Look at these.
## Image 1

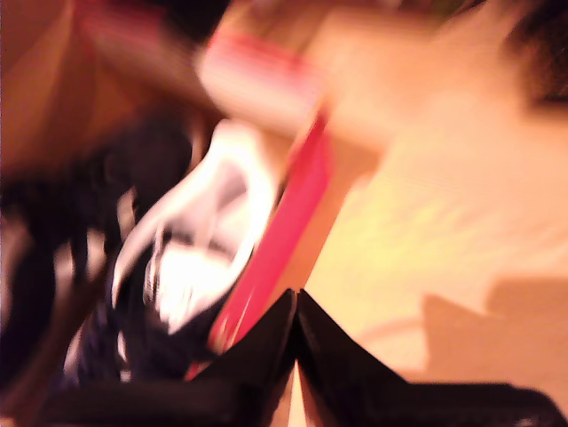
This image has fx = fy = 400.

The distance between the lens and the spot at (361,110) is 0.37m.
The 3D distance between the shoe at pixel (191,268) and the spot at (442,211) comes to 0.21m.
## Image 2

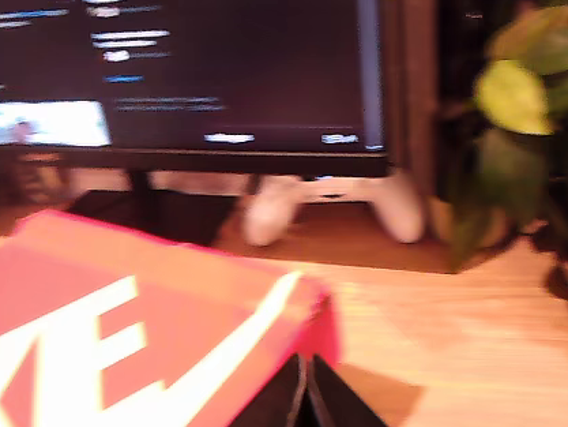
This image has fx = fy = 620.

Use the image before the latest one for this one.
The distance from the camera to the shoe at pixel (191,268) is 0.22m.
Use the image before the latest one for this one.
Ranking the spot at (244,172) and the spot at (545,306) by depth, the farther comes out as the spot at (545,306).
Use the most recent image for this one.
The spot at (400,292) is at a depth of 0.49m.
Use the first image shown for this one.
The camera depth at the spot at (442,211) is 0.32m.
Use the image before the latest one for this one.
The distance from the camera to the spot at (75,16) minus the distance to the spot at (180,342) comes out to 0.08m.
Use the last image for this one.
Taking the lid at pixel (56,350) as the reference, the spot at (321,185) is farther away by 0.29m.
